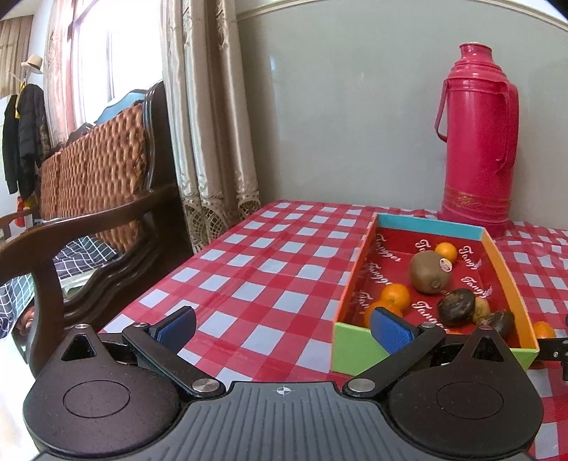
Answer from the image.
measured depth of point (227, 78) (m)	0.540
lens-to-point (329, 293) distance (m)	0.302
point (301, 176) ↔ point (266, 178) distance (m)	0.104
